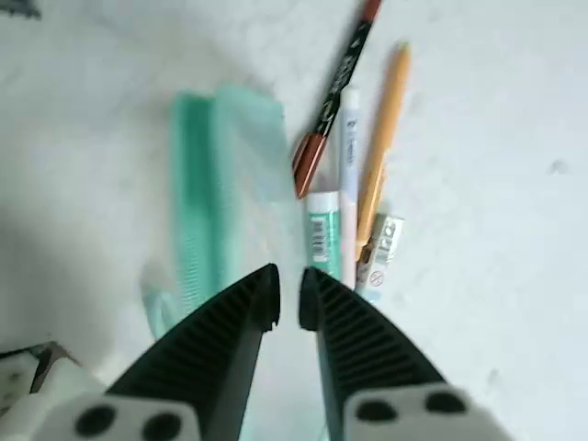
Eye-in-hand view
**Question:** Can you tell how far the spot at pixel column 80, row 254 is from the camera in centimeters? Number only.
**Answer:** 22.6

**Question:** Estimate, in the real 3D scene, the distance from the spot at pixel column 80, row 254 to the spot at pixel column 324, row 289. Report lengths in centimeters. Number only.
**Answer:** 16.4

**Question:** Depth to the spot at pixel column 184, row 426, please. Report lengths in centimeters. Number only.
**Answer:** 6.7

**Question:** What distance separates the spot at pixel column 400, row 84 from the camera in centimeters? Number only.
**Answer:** 27.8

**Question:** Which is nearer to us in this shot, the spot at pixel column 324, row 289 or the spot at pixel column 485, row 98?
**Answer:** spot at pixel column 324, row 289

